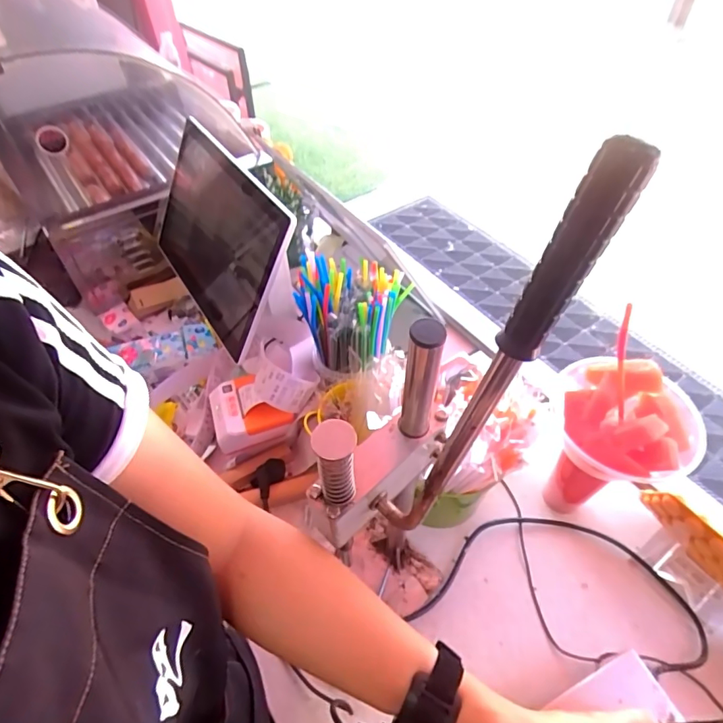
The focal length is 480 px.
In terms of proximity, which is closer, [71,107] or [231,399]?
[231,399]

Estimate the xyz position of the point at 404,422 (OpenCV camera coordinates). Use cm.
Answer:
(3.6, 5.1, 40.0)

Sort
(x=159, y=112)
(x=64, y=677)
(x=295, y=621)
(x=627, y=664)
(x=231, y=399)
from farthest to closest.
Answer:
(x=159, y=112)
(x=231, y=399)
(x=627, y=664)
(x=295, y=621)
(x=64, y=677)

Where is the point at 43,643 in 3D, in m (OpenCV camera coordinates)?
(-0.122, 0.108, 0.183)

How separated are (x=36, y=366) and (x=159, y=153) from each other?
0.978 meters

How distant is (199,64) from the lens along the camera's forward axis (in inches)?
72.35

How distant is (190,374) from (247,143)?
48.6 centimetres

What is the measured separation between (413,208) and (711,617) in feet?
7.874

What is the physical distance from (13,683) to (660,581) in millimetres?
725

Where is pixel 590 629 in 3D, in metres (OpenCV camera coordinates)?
(0.288, 0.336, 0.600)

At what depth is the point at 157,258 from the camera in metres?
0.955

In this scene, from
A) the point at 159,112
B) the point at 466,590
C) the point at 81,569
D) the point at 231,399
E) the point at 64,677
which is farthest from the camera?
the point at 159,112

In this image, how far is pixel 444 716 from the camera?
320mm

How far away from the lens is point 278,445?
0.726 m

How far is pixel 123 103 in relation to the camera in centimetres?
118.1

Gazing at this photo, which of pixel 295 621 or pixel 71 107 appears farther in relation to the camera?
pixel 71 107

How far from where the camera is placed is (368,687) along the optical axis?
342 millimetres

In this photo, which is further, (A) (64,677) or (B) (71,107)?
(B) (71,107)

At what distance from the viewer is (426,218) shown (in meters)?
2.653

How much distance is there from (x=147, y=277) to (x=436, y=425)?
31.21 inches

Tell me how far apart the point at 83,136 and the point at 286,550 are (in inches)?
43.53

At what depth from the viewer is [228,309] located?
79.5 centimetres

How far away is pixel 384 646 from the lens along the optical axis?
0.342m
